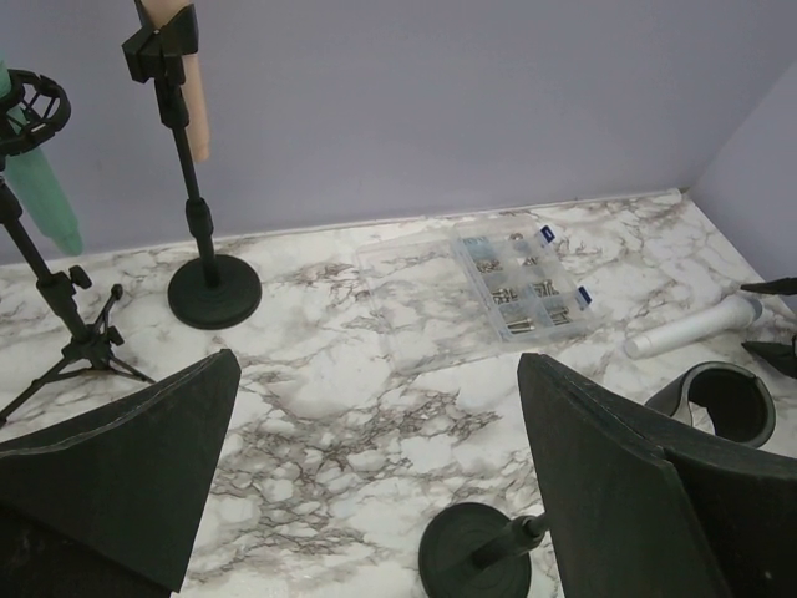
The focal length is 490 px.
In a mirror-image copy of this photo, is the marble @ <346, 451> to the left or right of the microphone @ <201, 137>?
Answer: Left
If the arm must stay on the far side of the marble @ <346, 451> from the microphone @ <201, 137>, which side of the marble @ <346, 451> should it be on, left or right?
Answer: Right
